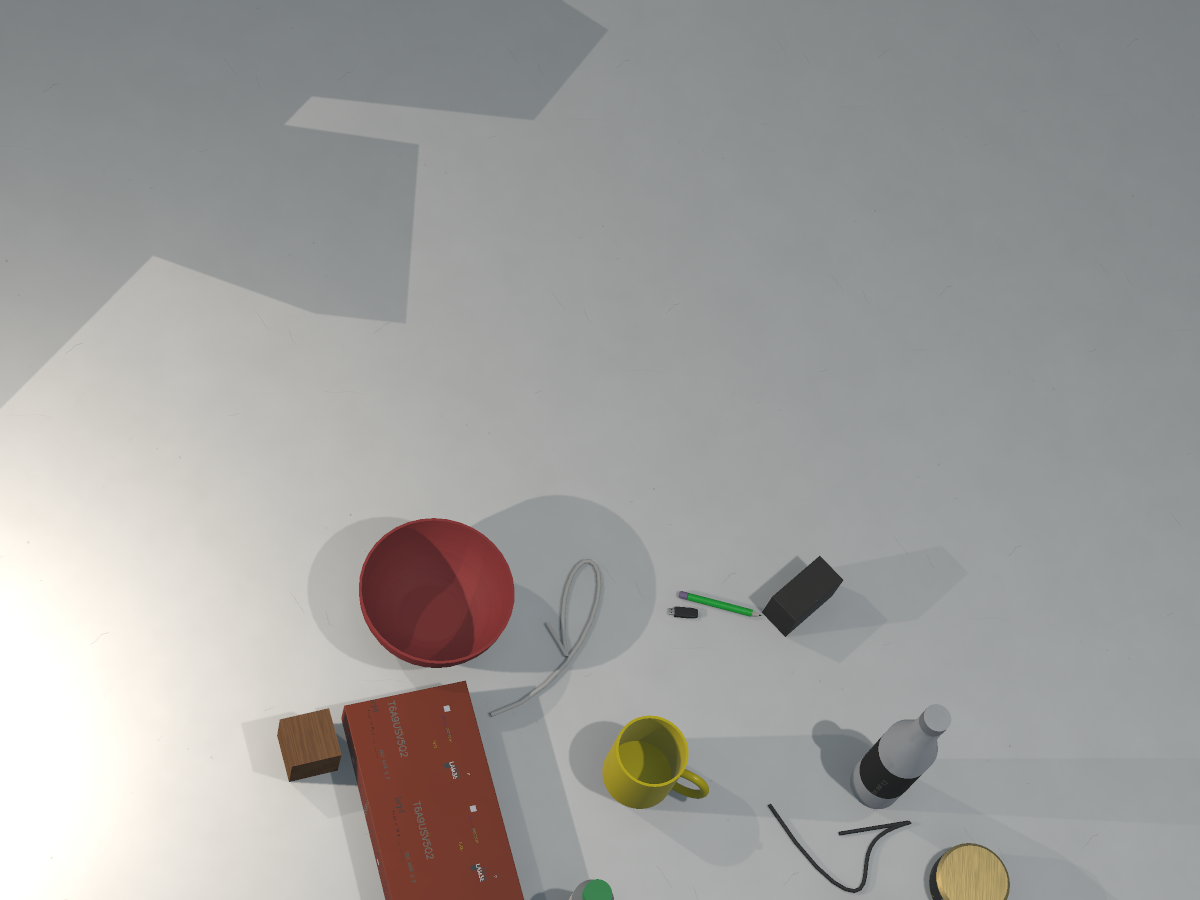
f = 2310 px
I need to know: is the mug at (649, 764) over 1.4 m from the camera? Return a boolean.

true

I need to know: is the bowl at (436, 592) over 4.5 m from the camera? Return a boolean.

false

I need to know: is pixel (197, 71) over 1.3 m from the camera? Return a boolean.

true

